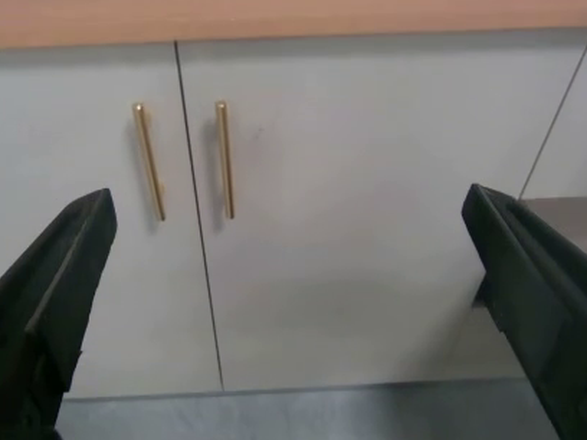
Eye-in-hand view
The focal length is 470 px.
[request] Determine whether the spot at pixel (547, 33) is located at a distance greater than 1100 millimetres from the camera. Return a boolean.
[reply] False
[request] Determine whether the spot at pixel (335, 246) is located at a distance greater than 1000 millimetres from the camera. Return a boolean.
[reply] False
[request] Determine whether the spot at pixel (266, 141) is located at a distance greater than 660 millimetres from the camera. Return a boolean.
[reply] False
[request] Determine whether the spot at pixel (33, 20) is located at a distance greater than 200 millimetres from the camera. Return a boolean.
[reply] True
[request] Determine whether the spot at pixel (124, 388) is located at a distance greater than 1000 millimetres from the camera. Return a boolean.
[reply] False
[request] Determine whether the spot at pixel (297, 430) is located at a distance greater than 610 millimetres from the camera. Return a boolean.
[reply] True
